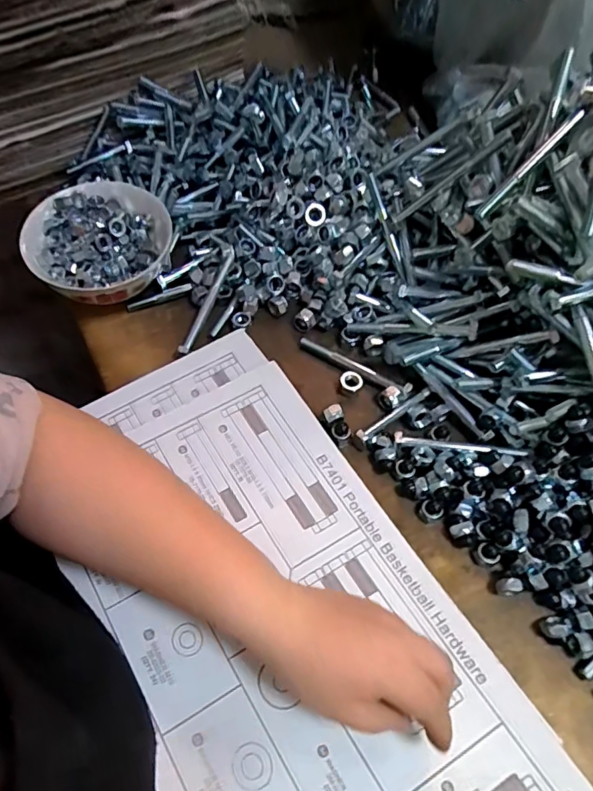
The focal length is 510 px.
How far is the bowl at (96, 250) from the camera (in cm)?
46.7
